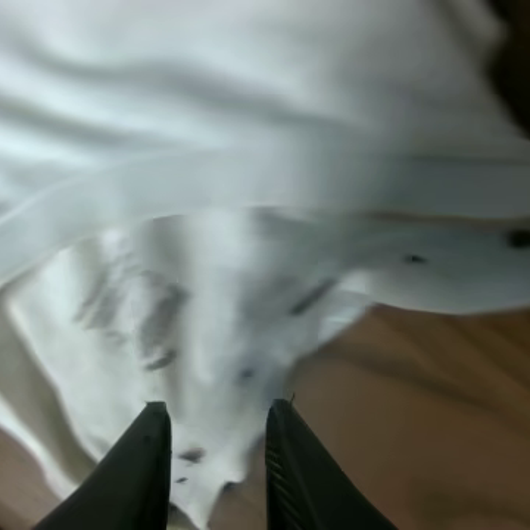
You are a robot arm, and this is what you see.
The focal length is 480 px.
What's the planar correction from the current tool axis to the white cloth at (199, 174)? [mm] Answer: Left by 7 mm, up by 35 mm.
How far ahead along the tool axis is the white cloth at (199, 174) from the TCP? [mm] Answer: 73 mm.
